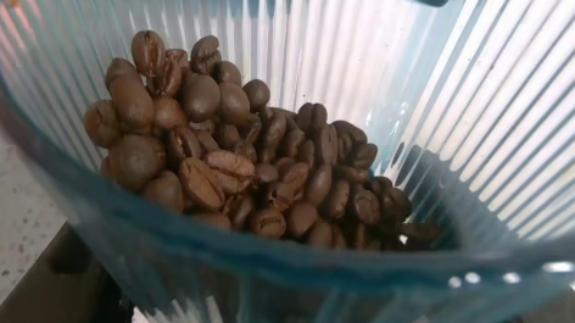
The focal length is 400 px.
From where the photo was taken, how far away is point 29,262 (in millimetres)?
164

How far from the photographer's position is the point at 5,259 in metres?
0.15

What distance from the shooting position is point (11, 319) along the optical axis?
62 mm

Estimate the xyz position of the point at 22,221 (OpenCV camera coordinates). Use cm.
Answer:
(-11.6, 2.6, 16.0)

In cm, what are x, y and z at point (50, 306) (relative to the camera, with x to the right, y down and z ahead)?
(-4.3, 2.6, 6.6)

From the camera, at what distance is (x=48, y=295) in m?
0.07

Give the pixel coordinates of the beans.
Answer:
(239,170)

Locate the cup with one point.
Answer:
(349, 133)

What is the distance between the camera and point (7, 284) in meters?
0.15

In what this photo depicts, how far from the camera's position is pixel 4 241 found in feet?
0.50

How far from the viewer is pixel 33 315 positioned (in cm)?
6.4

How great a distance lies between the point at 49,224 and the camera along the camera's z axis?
173 millimetres
